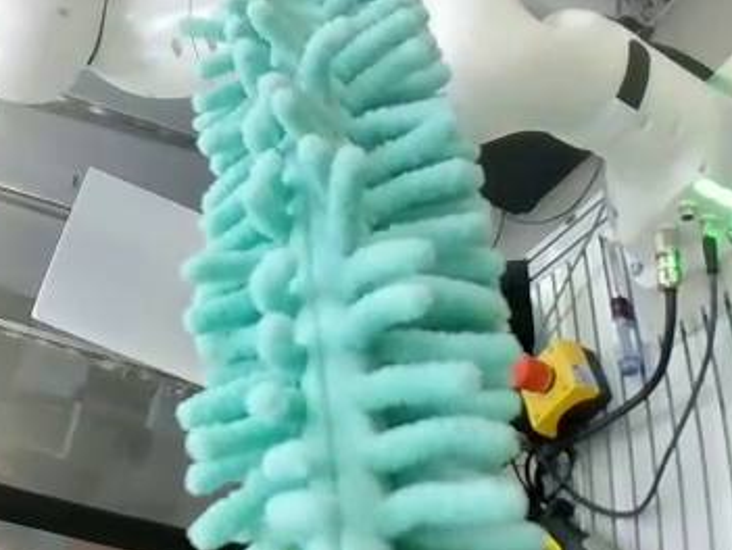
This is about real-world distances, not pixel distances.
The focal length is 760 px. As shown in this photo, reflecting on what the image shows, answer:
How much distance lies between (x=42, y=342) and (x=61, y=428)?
13.36 inches

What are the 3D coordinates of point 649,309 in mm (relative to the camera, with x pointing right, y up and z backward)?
(293, -31, -737)

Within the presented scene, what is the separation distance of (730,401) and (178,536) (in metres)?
0.492

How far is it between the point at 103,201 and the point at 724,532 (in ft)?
2.549

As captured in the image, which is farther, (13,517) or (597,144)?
(597,144)

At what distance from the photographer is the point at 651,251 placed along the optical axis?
2.295 ft

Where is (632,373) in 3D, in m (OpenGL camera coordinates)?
(0.275, -0.096, -0.732)

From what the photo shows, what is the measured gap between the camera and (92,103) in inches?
124.56

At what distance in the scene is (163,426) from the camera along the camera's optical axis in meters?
2.687

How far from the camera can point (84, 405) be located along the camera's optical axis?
2.577 metres

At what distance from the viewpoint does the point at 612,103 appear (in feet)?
1.882

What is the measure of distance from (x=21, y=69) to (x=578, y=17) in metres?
0.437

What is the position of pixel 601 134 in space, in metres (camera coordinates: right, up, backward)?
(0.196, 0.118, -0.596)

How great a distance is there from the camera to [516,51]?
1.715 feet

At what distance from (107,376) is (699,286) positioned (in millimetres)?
2406

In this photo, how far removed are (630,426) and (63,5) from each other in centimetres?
64.3

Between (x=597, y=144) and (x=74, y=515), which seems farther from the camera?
(x=597, y=144)

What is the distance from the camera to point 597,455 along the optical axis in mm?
751

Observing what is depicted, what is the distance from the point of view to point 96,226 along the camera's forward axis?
2.550 ft

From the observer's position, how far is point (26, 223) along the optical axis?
2802mm
